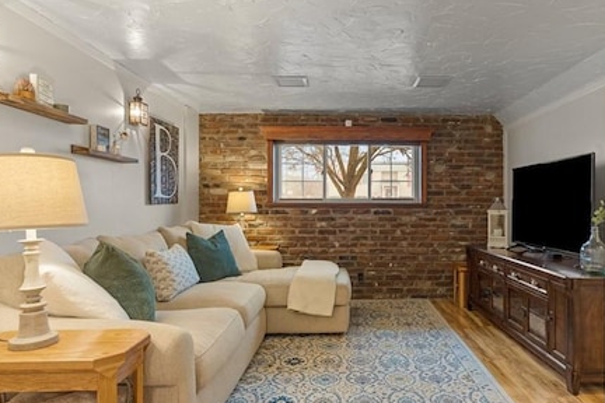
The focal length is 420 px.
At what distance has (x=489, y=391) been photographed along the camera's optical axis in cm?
243

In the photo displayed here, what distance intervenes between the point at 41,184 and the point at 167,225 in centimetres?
300

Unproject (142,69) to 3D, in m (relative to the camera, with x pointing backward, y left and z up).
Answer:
(-3.64, 1.30, 1.09)

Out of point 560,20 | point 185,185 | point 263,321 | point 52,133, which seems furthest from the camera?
point 185,185

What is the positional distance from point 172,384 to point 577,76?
353 centimetres

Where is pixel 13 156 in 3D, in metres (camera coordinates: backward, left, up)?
(-1.55, 0.97, 0.15)

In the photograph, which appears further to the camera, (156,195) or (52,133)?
(156,195)

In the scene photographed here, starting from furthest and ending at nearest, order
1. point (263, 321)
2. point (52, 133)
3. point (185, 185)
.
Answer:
point (185, 185) → point (263, 321) → point (52, 133)

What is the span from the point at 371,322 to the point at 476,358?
47.1 inches

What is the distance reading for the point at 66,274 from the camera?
2.02m

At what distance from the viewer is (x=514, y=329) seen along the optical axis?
3209 millimetres

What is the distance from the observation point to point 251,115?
16.9 ft

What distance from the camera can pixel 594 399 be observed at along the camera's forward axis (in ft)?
7.55

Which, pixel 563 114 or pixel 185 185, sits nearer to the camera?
pixel 563 114

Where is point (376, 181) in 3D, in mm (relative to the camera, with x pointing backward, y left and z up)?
(-5171, -934, 253)

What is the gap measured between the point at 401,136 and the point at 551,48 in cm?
223

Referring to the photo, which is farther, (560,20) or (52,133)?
(52,133)

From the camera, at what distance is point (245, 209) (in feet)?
15.8

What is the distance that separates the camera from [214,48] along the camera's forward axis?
307cm

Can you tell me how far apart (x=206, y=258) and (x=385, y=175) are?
2469 mm

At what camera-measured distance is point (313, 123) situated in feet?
16.6

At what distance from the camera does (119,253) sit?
241 centimetres

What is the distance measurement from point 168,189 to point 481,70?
10.4ft
